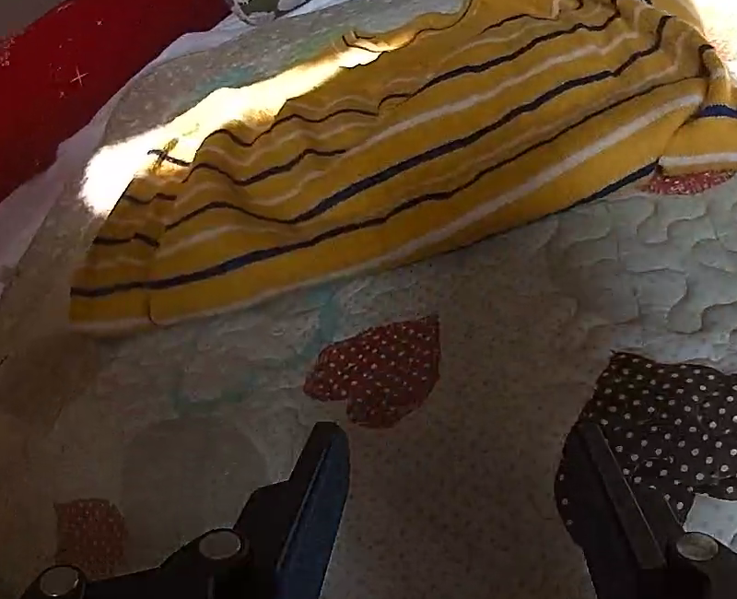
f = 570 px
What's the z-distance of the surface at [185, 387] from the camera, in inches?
10.5 inches

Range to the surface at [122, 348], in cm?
32.0 centimetres

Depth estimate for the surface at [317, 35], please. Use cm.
54.6 centimetres

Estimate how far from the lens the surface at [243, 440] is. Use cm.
22.6 centimetres

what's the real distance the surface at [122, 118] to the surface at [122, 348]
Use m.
0.444 metres

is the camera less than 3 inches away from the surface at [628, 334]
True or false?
false

